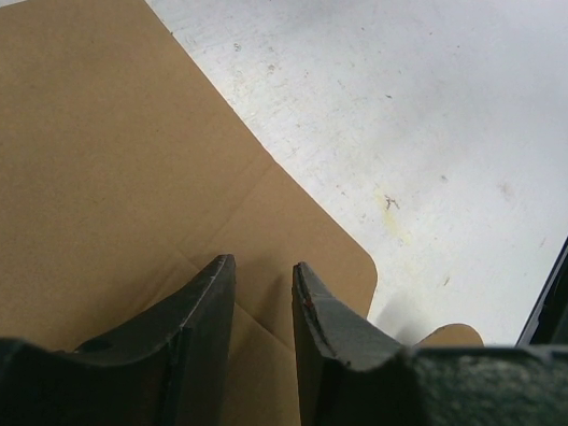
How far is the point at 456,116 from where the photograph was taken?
25.4 centimetres

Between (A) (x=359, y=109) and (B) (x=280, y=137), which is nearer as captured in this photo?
(B) (x=280, y=137)

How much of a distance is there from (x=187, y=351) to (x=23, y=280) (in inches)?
2.91

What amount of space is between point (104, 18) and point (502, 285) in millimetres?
233

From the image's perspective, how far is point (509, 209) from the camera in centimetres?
25.7

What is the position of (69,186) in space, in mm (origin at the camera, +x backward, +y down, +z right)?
(-133, -8, -68)

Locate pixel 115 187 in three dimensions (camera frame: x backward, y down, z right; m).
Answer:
(-0.141, -0.008, -0.056)

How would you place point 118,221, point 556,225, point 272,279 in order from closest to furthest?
point 118,221
point 272,279
point 556,225

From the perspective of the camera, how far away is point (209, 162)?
0.161 m

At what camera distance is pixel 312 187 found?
0.186m

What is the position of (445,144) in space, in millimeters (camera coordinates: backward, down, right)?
(-242, -39, 92)

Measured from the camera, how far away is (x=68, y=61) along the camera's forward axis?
0.467 feet

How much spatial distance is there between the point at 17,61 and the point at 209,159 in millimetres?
69

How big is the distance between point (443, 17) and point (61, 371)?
304mm

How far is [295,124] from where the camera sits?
19.1 centimetres

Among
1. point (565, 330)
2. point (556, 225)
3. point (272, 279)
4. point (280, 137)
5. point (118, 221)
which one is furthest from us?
point (556, 225)

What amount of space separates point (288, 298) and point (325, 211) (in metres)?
0.043

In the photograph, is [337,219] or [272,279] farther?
[337,219]

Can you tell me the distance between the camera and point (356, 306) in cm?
17.8

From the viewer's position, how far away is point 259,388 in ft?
0.484

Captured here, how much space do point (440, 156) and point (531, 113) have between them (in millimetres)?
117

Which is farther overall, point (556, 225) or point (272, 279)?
point (556, 225)

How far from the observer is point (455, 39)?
277mm
